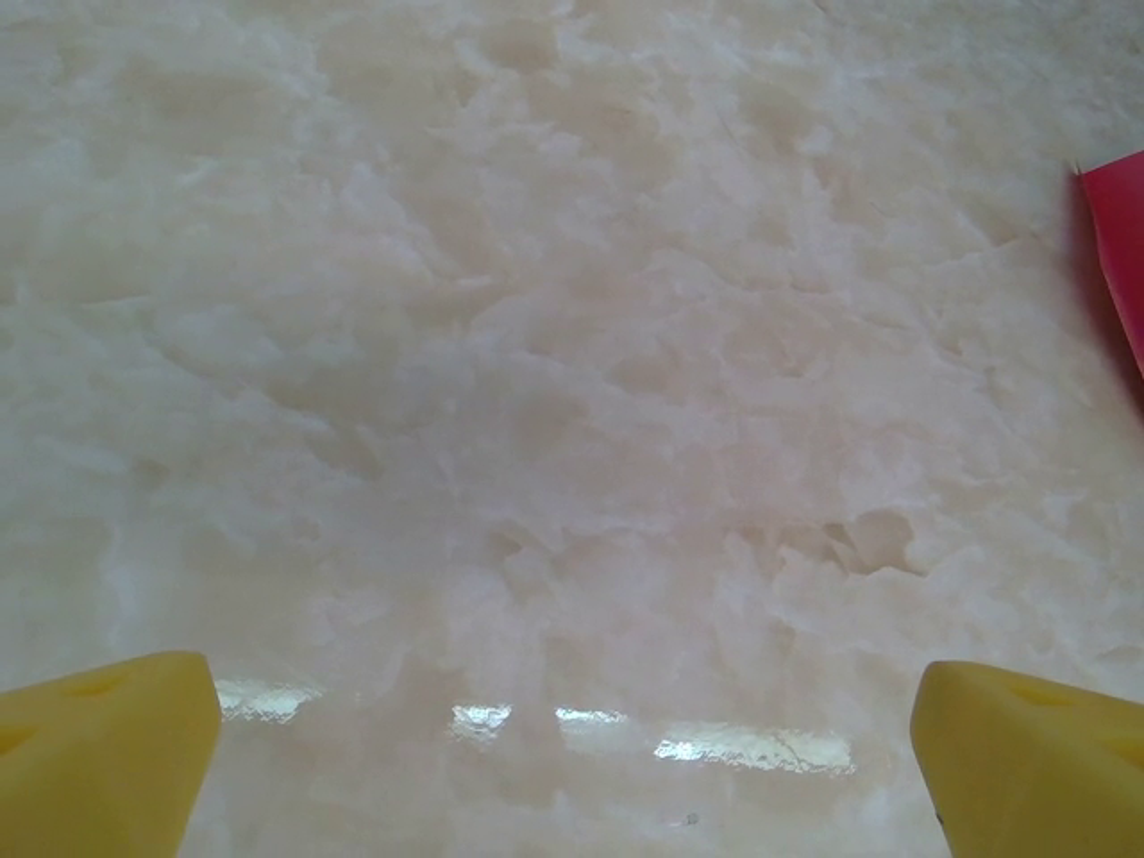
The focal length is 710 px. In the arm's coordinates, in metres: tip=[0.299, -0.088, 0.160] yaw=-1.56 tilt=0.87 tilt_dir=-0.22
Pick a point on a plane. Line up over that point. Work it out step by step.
Plane: pixel (1121, 235)
Spot straight below the gripper: (447, 706)
Gap right in the image ≈ 0.312 m
Gap up in the image ≈ 0.218 m
Image right, in the arm's axes = (cos(yaw), sin(yaw)) = (cos(-1.56), sin(-1.56)) = (0.011, -1.000)
Image up, in the arm's axes = (-sin(yaw), cos(yaw)) = (1.000, 0.011)
Move = gap right × image right + gap up × image up = 0.312 × (0.011, -1.000) + 0.218 × (1.000, 0.011) = (0.221, -0.310) m
Goal = tip + move = (0.299, -0.088) + (0.221, -0.310) = (0.520, -0.398) m
Length of the move = √(0.221² + (-0.310)²) = 0.381 m
Already lined up (within 0.02 m)? 0.381 ≥ 0.02, so no
